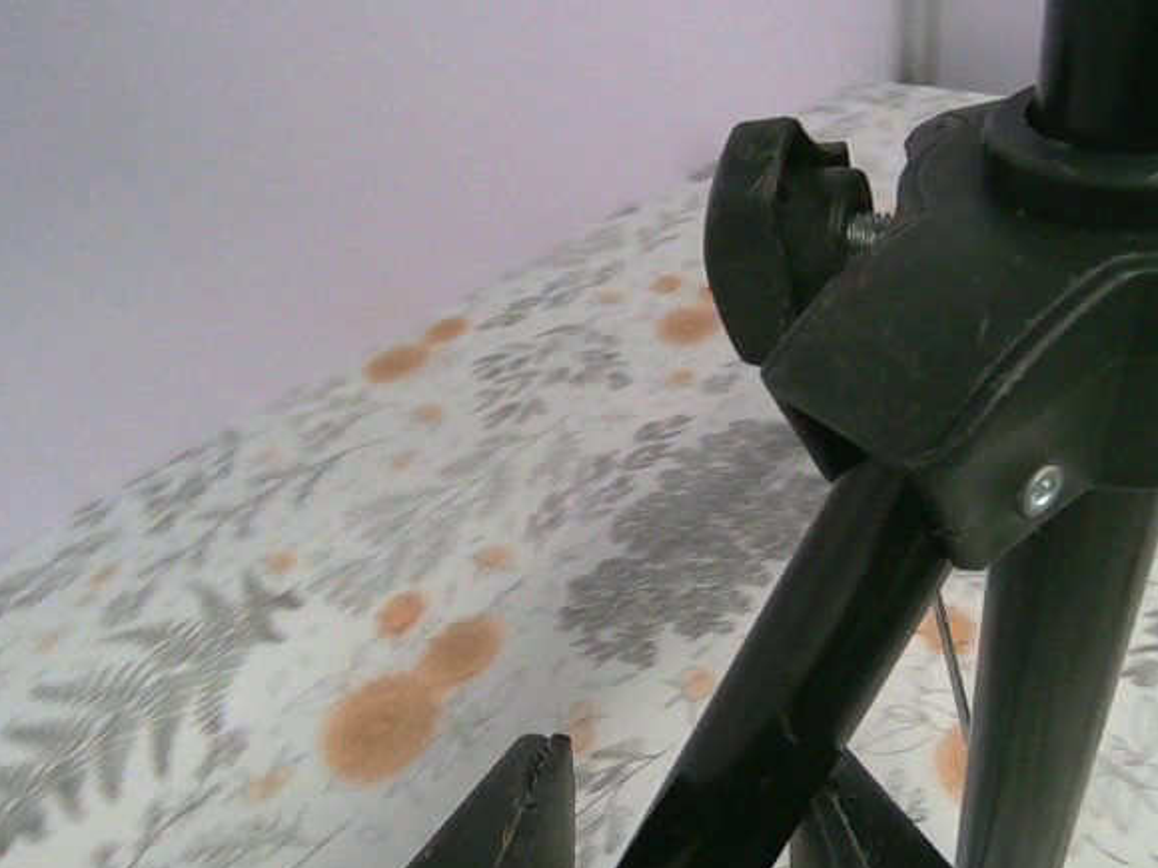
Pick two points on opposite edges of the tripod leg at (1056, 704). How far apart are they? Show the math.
Actual size ≈ 1.9 cm
Endpoints: (977, 682), (1104, 718)
Apparent size = √((1104 - 977)² + (718 - 682)²) = 132 px
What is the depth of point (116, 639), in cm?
38.6
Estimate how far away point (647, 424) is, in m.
0.437
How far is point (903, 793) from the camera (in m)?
0.270
